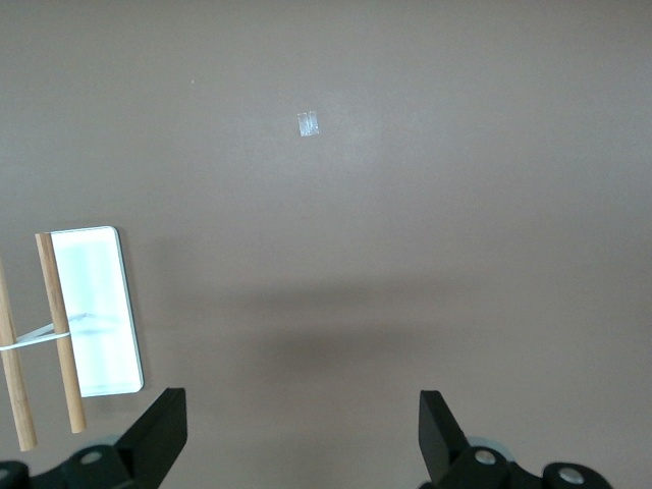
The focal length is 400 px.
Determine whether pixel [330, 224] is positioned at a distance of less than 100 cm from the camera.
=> yes
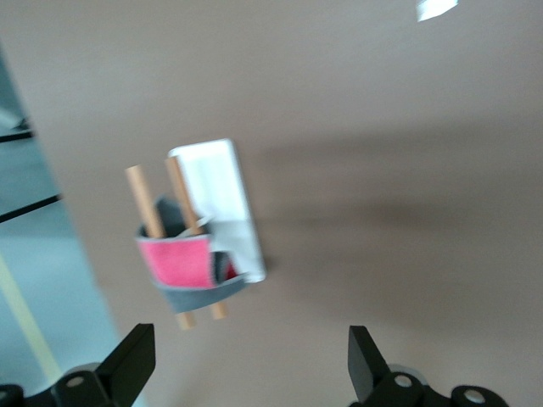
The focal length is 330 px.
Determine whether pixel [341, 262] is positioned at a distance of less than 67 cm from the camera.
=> yes
